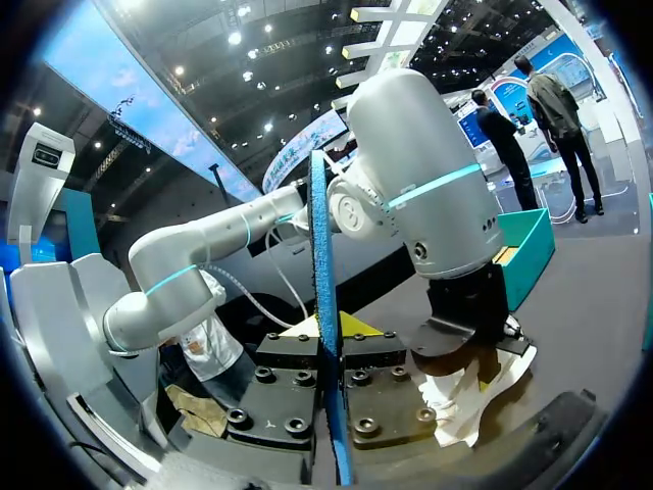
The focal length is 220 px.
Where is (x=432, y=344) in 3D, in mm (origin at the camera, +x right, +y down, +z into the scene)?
(90, 98, 161)

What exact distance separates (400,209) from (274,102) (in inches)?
273.22

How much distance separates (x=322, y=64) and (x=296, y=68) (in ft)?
2.741

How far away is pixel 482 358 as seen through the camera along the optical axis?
14.2cm

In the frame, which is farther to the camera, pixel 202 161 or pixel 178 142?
pixel 202 161

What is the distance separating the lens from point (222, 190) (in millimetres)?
6545

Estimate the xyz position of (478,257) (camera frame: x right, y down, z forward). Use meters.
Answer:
(0.110, 0.017, 0.135)

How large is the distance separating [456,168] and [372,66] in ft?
25.166

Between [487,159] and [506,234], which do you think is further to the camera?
[487,159]

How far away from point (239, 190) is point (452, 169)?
7.717m

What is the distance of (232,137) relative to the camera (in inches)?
232.62

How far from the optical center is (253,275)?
2.480 meters

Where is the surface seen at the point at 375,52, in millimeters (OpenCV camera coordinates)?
(1378, -5630, 4805)

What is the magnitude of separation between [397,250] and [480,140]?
5.594 metres

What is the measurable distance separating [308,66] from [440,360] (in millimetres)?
6849

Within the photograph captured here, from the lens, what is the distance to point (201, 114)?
4497mm

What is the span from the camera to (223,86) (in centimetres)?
413.5

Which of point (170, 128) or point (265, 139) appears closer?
point (170, 128)

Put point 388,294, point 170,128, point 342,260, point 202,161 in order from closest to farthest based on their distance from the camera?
1. point 388,294
2. point 342,260
3. point 170,128
4. point 202,161

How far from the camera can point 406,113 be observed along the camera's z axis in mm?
139

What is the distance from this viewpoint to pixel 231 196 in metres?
6.863

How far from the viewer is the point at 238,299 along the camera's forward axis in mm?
2443

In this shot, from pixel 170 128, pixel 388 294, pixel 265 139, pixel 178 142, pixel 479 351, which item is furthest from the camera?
pixel 265 139
